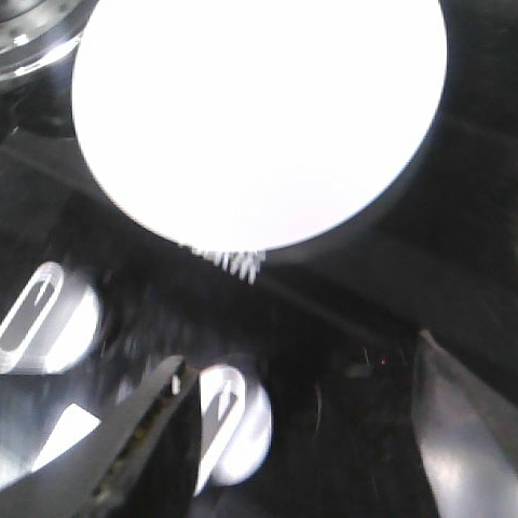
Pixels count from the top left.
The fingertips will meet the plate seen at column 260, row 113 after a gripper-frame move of 0.021 meters left, 0.040 meters up and 0.174 meters forward.
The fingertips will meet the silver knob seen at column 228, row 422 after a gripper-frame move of 0.029 meters left, 0.065 meters down and 0.070 meters forward.
